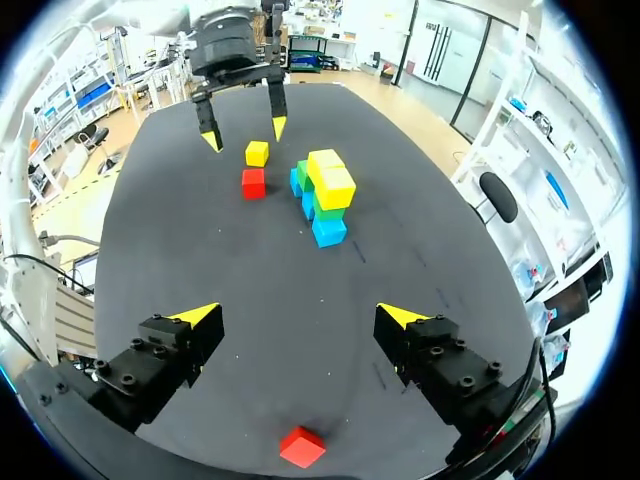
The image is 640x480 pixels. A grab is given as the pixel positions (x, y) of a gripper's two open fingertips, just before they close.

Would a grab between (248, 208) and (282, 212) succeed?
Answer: No

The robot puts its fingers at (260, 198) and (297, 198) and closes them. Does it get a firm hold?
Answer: No

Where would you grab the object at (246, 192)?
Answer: [[237, 188], [272, 186]]

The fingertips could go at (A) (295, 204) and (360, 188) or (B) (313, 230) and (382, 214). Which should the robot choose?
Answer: A

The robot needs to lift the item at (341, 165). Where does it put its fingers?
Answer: [[294, 200], [353, 176]]

